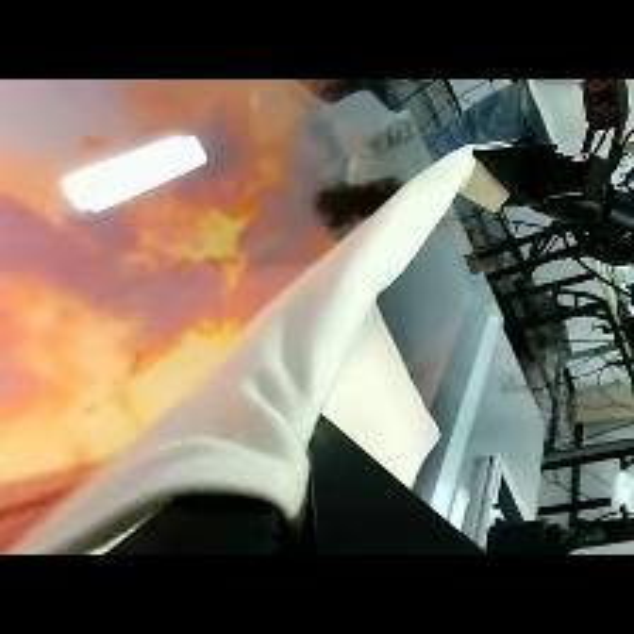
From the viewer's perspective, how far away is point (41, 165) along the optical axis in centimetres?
42.1

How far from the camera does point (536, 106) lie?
218.5 centimetres

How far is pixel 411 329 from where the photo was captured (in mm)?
882

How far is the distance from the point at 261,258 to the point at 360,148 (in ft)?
1.18

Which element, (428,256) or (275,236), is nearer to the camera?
(275,236)

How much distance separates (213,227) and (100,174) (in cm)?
12.2

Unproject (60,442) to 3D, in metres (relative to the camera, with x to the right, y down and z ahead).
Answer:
(-0.131, 0.064, 0.379)

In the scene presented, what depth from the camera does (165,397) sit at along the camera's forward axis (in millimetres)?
461

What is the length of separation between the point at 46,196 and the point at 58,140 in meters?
0.05

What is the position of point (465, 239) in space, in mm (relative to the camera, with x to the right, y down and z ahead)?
(305, -159, 1219)

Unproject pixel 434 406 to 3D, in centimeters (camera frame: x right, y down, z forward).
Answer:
(18.0, 10.2, 88.1)

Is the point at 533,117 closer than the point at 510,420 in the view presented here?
No

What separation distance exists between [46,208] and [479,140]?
213.4 cm

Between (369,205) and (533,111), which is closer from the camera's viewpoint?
(369,205)

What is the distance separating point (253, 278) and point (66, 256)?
0.21m

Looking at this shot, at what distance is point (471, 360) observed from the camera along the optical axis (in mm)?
1058

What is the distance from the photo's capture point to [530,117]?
2213 mm

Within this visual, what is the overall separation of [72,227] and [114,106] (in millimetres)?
120

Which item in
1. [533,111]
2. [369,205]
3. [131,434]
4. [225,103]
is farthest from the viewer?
[533,111]

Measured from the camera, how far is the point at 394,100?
3.527 ft

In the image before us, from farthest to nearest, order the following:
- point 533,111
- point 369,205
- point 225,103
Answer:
1. point 533,111
2. point 369,205
3. point 225,103

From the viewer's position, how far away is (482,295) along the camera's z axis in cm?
121.2

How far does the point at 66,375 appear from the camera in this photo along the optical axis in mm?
395
